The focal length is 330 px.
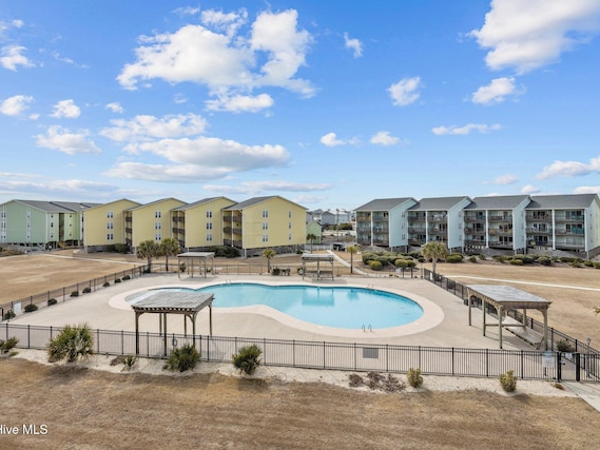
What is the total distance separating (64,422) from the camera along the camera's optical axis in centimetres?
1103

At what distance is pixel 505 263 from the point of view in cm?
5288

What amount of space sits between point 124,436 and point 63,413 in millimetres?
3120

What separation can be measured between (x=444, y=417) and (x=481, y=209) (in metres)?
63.2

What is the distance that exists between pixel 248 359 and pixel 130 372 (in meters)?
5.48

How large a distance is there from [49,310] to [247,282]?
1756 cm

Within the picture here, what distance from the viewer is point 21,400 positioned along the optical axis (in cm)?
1224

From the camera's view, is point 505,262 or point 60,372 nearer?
point 60,372

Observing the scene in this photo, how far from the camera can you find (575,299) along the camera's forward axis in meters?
29.0

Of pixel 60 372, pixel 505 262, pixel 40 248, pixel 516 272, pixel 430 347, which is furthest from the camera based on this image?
pixel 40 248

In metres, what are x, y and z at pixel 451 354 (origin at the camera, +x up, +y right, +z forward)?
(-6.23, 7.27, 16.02)

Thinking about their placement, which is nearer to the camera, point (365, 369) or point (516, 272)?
point (365, 369)

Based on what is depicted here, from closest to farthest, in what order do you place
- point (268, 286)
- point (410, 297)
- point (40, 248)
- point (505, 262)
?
point (410, 297), point (268, 286), point (505, 262), point (40, 248)

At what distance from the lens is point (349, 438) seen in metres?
10.4

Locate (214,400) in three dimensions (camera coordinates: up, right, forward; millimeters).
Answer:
(-6760, -3293, 12485)

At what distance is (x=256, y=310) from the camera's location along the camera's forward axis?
25241mm

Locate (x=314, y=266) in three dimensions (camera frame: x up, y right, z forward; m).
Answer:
(-6.05, 2.11, 48.38)

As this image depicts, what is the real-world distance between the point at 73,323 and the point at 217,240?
139 feet

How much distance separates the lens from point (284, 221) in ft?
208

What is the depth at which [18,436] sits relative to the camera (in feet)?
33.5

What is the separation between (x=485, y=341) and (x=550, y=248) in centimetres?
5416

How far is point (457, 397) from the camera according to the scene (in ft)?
42.5

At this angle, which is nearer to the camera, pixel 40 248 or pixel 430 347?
pixel 430 347
